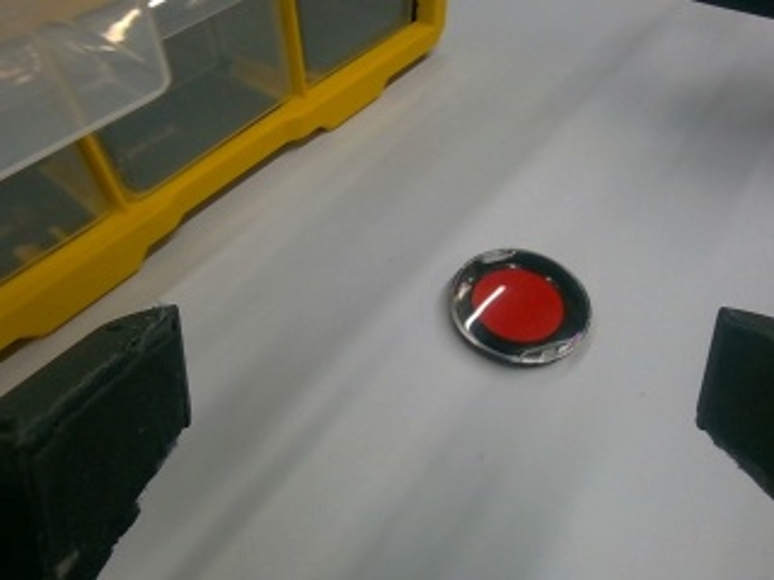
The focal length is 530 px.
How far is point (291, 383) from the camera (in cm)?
21.8
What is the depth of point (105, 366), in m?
0.067
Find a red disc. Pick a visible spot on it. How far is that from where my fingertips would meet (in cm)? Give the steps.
Where the fingertips would meet: at (441, 325), depth ≈ 11.4 cm
Red disc: at (516, 298), depth ≈ 23.4 cm
Forward = object depth - fingertip depth = 23.4 - 11.4 = 12.0 cm
Right of the fingertips ≈ 4.4 cm
Down from the fingertips ≈ -0.4 cm
Straight-line distance = sqrt(forward^2 + right^2 + down^2) = sqrt(12.0^2 + 4.4^2 + (-0.4)^2) = 12.8 cm
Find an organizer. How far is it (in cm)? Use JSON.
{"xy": [25, 238], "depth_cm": 21.6}
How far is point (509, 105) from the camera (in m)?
0.347
